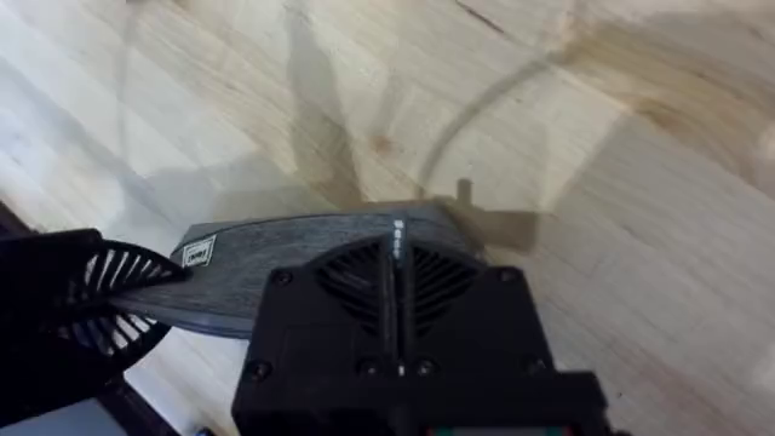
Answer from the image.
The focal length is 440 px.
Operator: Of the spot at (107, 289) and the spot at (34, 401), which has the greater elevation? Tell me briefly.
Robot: It's the spot at (34, 401).
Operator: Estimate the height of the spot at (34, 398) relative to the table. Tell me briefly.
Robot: It's 14.2cm up.
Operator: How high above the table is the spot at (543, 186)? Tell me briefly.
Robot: Its height is 0.0cm.
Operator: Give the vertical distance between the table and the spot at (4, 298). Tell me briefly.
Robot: It's 13.7cm up.
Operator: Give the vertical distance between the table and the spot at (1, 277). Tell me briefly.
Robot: It's 13.5cm up.
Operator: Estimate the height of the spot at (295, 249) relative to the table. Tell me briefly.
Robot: It's 5.4cm up.
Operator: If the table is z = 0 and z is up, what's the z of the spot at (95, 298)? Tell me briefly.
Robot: It's 10.4cm up.
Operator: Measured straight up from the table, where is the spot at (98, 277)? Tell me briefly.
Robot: It's 10.0cm up.
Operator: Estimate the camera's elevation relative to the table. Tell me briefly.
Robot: It's 23.2cm up.
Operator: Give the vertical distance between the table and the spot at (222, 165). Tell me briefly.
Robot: It's 0.0cm up.
